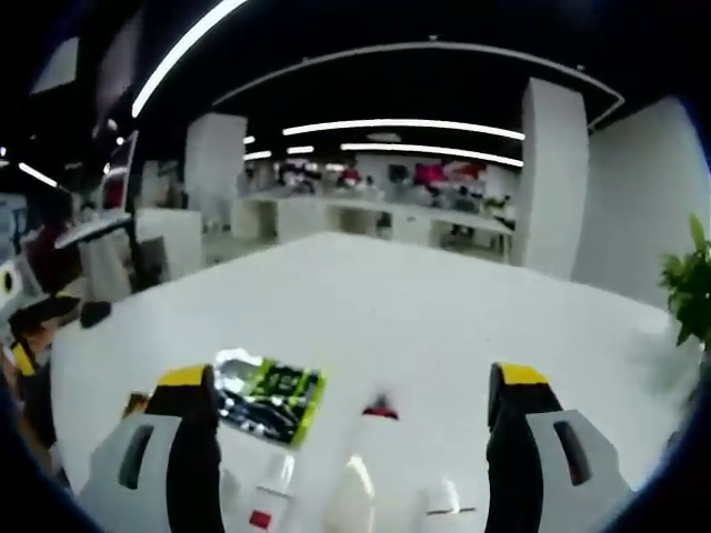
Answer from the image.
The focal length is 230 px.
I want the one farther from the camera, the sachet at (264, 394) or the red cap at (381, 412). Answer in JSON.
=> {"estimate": "sachet"}
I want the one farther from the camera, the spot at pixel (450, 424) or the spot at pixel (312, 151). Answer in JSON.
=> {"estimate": "spot at pixel (312, 151)"}
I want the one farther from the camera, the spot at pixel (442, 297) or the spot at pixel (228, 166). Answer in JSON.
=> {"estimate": "spot at pixel (228, 166)"}
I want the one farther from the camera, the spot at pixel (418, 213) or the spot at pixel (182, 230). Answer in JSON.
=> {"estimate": "spot at pixel (418, 213)"}
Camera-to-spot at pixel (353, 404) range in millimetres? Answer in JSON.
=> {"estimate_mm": 238}
